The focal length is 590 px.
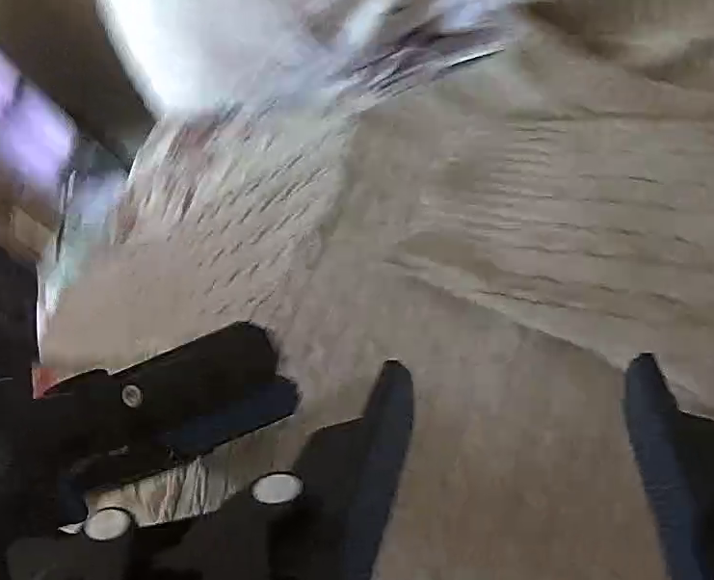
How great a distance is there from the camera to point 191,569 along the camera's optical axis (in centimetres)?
7.5

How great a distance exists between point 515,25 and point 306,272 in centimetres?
15.0

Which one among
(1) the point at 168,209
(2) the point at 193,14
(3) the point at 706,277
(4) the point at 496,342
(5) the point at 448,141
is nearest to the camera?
(3) the point at 706,277

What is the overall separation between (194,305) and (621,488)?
27.2cm

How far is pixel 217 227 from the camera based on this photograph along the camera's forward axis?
15.22 inches

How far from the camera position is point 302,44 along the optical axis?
0.332 metres

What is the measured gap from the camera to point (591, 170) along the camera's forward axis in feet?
0.653

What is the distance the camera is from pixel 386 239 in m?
0.256

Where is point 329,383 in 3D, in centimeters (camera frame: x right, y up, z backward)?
(-1.2, -3.7, -23.7)

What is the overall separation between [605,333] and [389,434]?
9.4 centimetres

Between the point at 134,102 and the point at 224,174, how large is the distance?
54.5cm

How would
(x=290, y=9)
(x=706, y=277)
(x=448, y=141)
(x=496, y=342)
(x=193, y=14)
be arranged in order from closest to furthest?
(x=706, y=277) < (x=496, y=342) < (x=448, y=141) < (x=290, y=9) < (x=193, y=14)

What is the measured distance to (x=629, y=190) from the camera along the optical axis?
18.4cm

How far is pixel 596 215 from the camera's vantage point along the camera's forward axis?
0.189 metres

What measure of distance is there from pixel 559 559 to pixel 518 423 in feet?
0.147

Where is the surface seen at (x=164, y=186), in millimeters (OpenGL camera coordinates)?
(-176, 86, -507)

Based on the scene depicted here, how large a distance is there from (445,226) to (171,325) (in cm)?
20.5

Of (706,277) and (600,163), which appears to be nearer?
(706,277)

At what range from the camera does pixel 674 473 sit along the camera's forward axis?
0.252 feet

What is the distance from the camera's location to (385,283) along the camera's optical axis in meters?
0.242

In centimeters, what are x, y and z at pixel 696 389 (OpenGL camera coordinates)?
(8.9, -2.9, -13.9)

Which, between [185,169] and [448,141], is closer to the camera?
[448,141]

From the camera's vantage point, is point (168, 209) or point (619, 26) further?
point (168, 209)
